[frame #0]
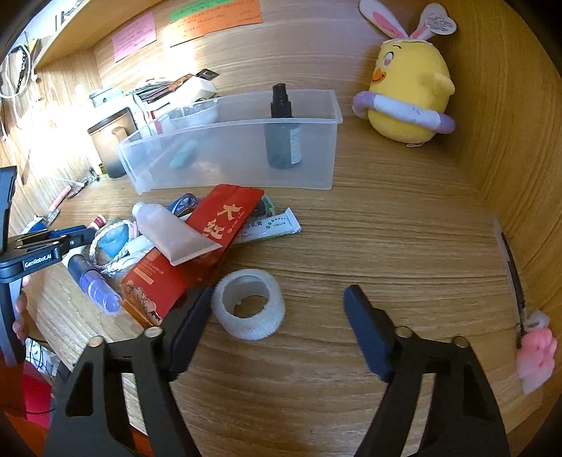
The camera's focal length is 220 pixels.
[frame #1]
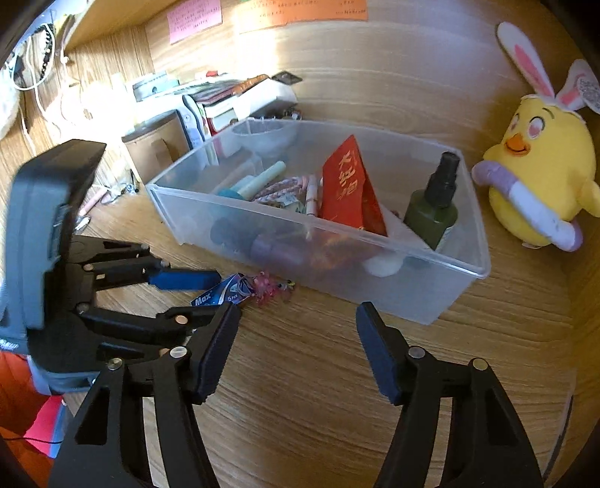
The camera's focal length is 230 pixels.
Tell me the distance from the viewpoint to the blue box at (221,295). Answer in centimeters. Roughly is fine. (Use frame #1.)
17 cm.
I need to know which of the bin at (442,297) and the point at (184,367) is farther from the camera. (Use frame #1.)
The bin at (442,297).
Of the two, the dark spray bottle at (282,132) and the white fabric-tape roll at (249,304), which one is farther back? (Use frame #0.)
The dark spray bottle.
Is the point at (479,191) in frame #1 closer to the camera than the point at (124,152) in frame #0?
No.
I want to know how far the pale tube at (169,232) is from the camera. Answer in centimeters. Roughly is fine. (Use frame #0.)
14 cm.
